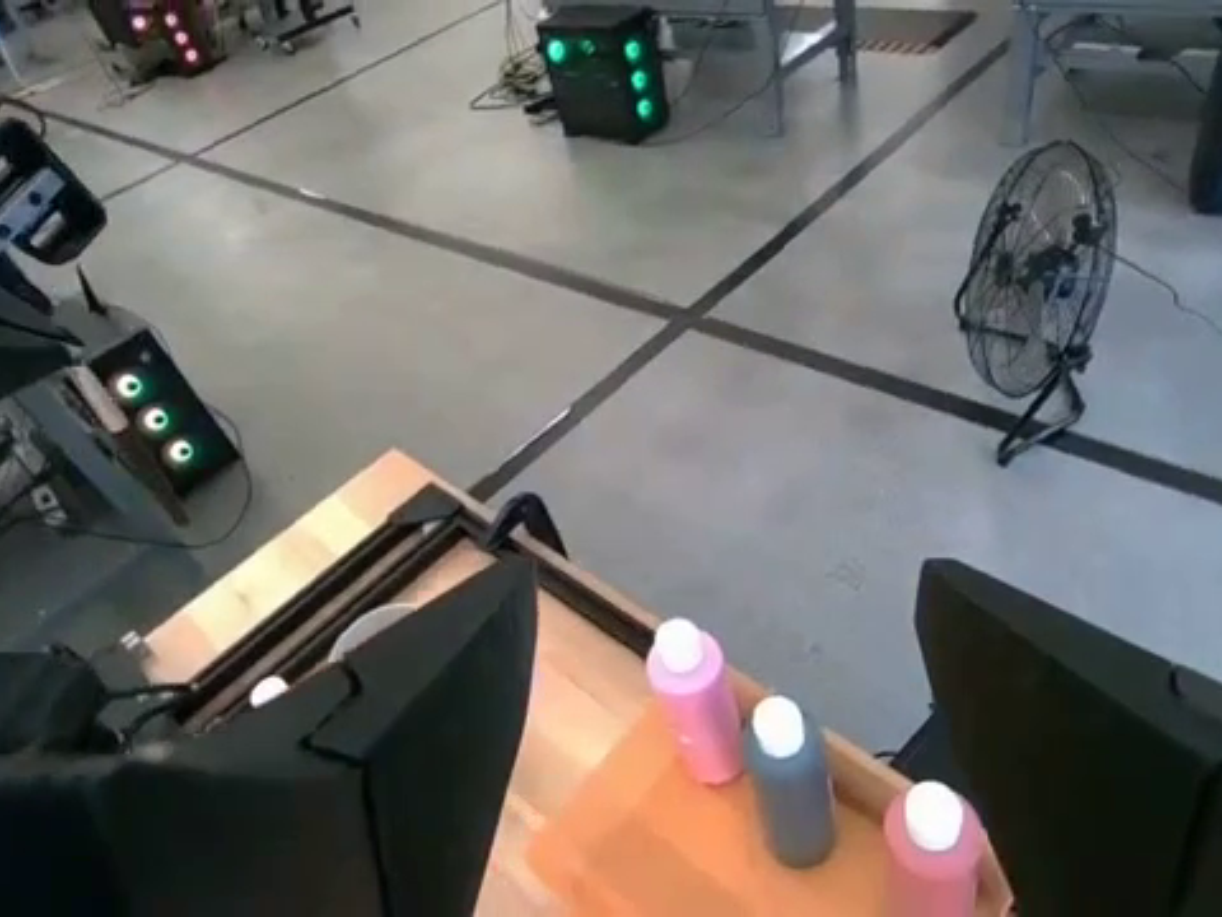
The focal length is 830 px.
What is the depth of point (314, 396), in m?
2.620
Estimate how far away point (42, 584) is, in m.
1.865
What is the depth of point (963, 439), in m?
1.956
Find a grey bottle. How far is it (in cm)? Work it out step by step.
Location: (782, 739)
Edges: (754, 788), (829, 774)
Apparent span = √((829 − 754)² + (788 − 774)²) = 76 px
Physical span ≈ 4.5 cm
Distance from the camera = focal length × physical span / apparent span = 830 × 4.5 / 76 = 49.1 cm
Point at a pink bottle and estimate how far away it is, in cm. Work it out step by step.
Location: (688, 671)
Edges: (665, 710), (731, 691)
Apparent span = √((731 − 665)² + (710 − 691)²) = 69 px
Physical span ≈ 4.5 cm
Distance from the camera = focal length × physical span / apparent span = 830 × 4.5 / 69 = 54.1 cm
